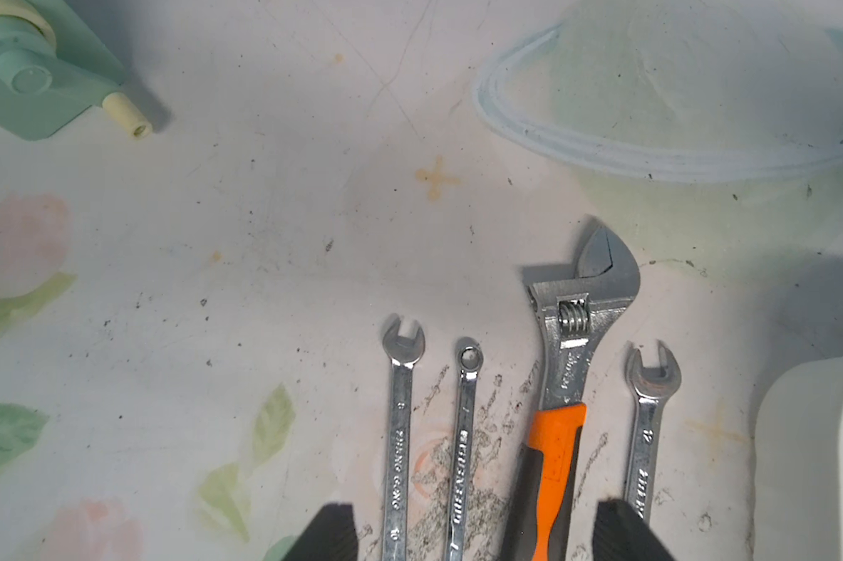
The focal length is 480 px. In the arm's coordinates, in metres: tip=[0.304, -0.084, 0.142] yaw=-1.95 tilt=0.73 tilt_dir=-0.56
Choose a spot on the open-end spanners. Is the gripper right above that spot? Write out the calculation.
Open-end spanners: at (401, 446)
Where the gripper would land: (429, 425)
Offset right in the image ≈ -0.012 m
Offset up in the image ≈ -0.008 m
Image right, in the arm's axes = (cos(yaw), sin(yaw)) = (cos(-1.95), sin(-1.95)) = (-0.370, -0.929)
Image up, in the arm's axes = (-sin(yaw), cos(yaw)) = (0.929, -0.370)
Move = offset right × image right + offset up × image up = -0.012 × (-0.370, -0.929) + (-0.008) × (0.929, -0.370) = (-0.003, 0.014) m
New position = tip + move = (0.304, -0.084) + (-0.003, 0.014) = (0.301, -0.070) m
Length of the move = √((-0.003)² + 0.014²) = 0.014 m
Lined up (within 0.02 m)? 0.014 < 0.02, so yes
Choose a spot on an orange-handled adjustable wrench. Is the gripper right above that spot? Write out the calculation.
Orange-handled adjustable wrench: at (545, 489)
Where the gripper would land: (429, 425)
Offset right in the image ≈ 0.050 m
Offset up in the image ≈ -0.024 m
Image right, in the arm's axes = (cos(yaw), sin(yaw)) = (cos(-1.95), sin(-1.95)) = (-0.370, -0.929)
Image up, in the arm's axes = (-sin(yaw), cos(yaw)) = (0.929, -0.370)
Move = offset right × image right + offset up × image up = 0.050 × (-0.370, -0.929) + (-0.024) × (0.929, -0.370) = (-0.041, -0.038) m
New position = tip + move = (0.304, -0.084) + (-0.041, -0.038) = (0.263, -0.122) m
Length of the move = √((-0.041)² + (-0.038)²) = 0.056 m
Lined up (within 0.02 m)? 0.056 ≥ 0.02, so no
